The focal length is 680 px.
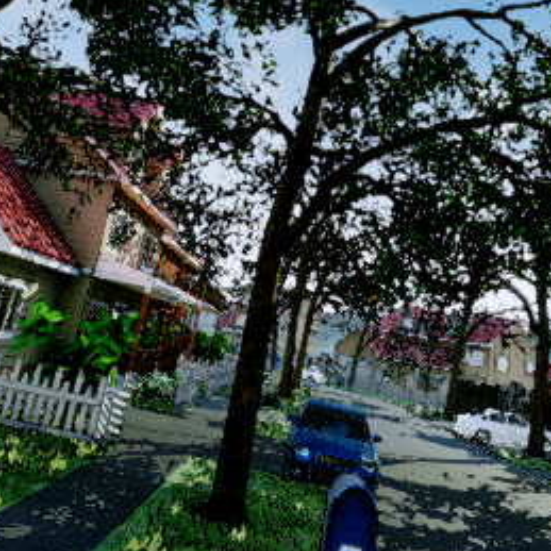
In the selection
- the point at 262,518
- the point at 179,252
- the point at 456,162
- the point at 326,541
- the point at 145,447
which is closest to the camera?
the point at 326,541

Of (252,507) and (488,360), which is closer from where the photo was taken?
(252,507)

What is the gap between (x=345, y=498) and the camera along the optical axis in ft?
21.0

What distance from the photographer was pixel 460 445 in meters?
29.8

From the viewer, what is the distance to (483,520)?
14119mm

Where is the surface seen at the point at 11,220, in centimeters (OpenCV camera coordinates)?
(-659, -153, 1708)

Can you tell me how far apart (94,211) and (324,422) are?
10.6 meters

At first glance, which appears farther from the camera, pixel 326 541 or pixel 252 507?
pixel 252 507

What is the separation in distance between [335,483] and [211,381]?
68.2 ft

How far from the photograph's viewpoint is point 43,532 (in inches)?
311

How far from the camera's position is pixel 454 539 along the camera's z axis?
11953 mm

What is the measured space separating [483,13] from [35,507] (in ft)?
32.4

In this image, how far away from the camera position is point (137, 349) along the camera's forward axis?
71.1 feet

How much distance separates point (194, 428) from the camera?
1789cm

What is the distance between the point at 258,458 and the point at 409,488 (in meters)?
3.43

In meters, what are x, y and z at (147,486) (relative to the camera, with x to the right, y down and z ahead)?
(-1.87, 2.90, 10.83)

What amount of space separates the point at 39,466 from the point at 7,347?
935 cm

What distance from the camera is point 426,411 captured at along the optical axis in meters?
46.0

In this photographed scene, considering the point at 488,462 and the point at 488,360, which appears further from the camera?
the point at 488,360

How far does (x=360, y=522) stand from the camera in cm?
638

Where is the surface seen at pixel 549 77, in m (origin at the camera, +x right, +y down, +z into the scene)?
(9.33, -6.81, 22.20)

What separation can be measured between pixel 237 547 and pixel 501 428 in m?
26.2

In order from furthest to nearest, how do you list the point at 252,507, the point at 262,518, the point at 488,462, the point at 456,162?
the point at 488,462 → the point at 456,162 → the point at 252,507 → the point at 262,518
